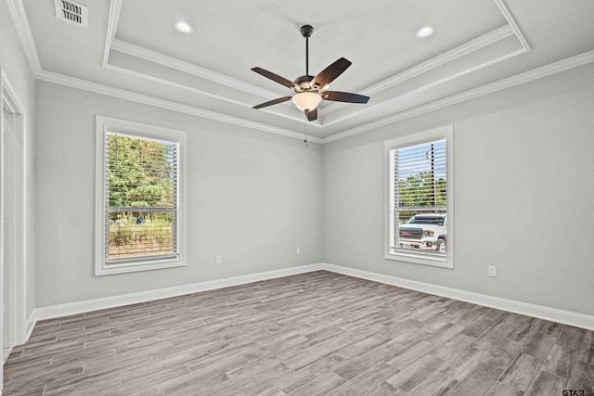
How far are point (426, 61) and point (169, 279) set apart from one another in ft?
15.1

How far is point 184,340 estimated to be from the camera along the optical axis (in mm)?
2852

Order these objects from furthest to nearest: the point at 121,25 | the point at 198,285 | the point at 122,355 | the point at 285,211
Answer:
the point at 285,211
the point at 198,285
the point at 121,25
the point at 122,355

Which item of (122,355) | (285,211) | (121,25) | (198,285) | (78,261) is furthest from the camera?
(285,211)

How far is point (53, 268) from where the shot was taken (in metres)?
3.49

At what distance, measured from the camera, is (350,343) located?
2781 mm

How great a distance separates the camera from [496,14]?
2910 millimetres

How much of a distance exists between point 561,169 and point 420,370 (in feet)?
9.09

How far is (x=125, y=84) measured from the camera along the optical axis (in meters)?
3.83

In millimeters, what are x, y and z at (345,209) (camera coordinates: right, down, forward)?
(959, 219, 5910)

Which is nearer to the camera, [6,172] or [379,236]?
[6,172]

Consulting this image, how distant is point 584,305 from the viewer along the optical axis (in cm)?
313

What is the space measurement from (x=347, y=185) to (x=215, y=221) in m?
2.60

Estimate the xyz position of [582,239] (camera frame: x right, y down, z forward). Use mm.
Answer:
(3022, 442, 3180)

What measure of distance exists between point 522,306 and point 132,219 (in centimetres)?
505

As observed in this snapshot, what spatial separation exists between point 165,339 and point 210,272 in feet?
6.17

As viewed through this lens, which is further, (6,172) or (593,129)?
(593,129)

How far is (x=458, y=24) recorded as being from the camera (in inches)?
121

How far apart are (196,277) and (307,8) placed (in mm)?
3860

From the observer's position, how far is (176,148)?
4.52m

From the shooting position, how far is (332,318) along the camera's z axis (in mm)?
3432

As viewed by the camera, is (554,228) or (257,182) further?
(257,182)

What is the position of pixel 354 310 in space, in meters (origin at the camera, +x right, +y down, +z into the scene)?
(0.71, 1.39, 3.72)
